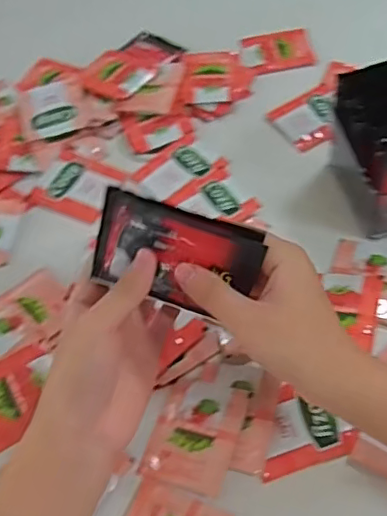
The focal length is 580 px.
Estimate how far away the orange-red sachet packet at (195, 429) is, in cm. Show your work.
Edges: (223, 376), (184, 488)
Actual size ≈ 8.5 cm
Apparent size = √((223 − 184)² + (488 − 376)²) = 119 px
Distance from the camera = focal length × actual size ÷ apparent size = 580 × 8.5 ÷ 119 = 41.4 cm
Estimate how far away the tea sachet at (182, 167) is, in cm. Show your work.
Edges: (138, 192), (208, 146)
Actual size ≈ 8.0 cm
Apparent size = √((208 − 138)² + (192 − 146)²) = 84 px
Distance from the camera = focal length × actual size ÷ apparent size = 580 × 8.0 ÷ 84 = 55.2 cm
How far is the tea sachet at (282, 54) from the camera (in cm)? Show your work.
Edges: (240, 58), (312, 45)
Actual size ≈ 8.2 cm
Apparent size = √((312 − 240)² + (58 − 45)²) = 73 px
Distance from the camera = focal length × actual size ÷ apparent size = 580 × 8.2 ÷ 73 = 65.2 cm
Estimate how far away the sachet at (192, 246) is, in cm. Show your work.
Edges: (98, 232), (261, 282)
Actual size ≈ 10.8 cm
Apparent size = √((261 − 98)² + (282 − 232)²) = 170 px
Distance from the camera = focal length × actual size ÷ apparent size = 580 × 10.8 ÷ 170 = 36.8 cm
